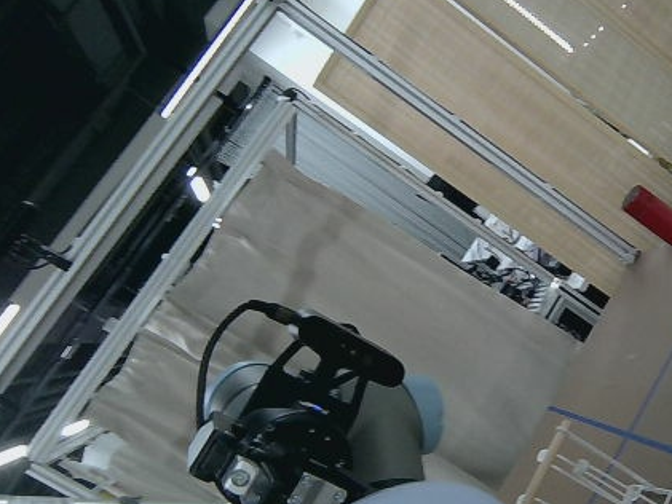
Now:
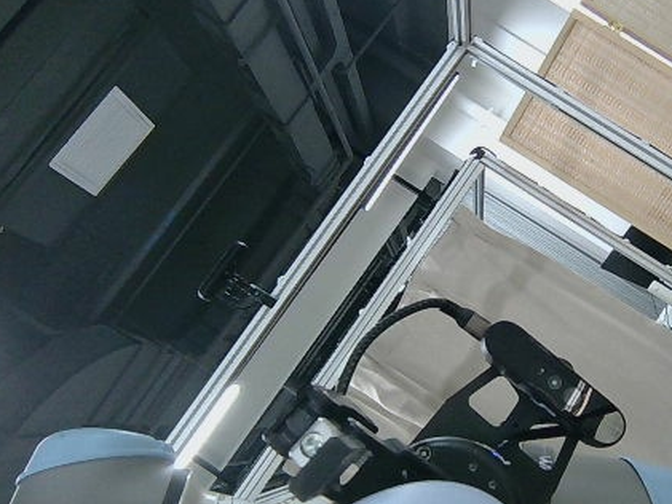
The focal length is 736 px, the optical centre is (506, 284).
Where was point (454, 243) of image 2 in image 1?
[264, 189]
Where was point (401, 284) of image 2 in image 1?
[208, 227]
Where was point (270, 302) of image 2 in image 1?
[65, 265]
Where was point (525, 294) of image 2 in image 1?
[339, 243]
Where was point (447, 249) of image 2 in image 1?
[258, 195]
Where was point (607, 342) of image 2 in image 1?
[417, 292]
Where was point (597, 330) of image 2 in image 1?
[408, 281]
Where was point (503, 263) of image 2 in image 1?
[316, 212]
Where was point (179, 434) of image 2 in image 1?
out of view
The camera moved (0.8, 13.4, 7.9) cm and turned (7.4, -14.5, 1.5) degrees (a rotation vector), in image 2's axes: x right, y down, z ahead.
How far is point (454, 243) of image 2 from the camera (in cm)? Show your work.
Same point in image 1: (264, 189)
Lens distortion: small
With the camera's turn undone = (264, 189) rotated by (-7.4, 14.5, -1.5) degrees = (459, 291)
Shift in y = 291 − 243 = 48 px
Pixels from centre = 291 − 284 = 7 px
Depth = (focal length × move down − pixels from centre × move ahead) ÷ shift = (736 × 13.4 − 7 × 7.9) ÷ 48 = (9862.4 − 55.3) ÷ 48 = 9807.1 ÷ 48 = 204.3 cm
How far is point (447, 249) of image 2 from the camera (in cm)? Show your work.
Same point in image 1: (258, 195)
Lens distortion: small
With the camera's turn undone = (258, 195) rotated by (-7.4, 14.5, -1.5) degrees = (453, 297)
Shift in y = 297 − 249 = 48 px
Pixels from centre = 297 − 284 = 13 px
Depth = (focal length × move down − pixels from centre × move ahead) ÷ shift = (736 × 13.4 − 13 × 7.9) ÷ 48 = (9862.4 − 102.7) ÷ 48 = 9759.7 ÷ 48 = 203.3 cm
